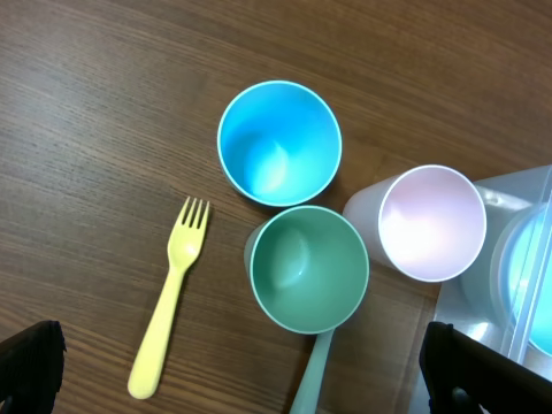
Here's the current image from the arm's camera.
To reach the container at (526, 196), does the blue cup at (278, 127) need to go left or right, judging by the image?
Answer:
Right
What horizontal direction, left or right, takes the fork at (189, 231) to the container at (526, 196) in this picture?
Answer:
Right
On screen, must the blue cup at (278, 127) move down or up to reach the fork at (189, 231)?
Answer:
Down
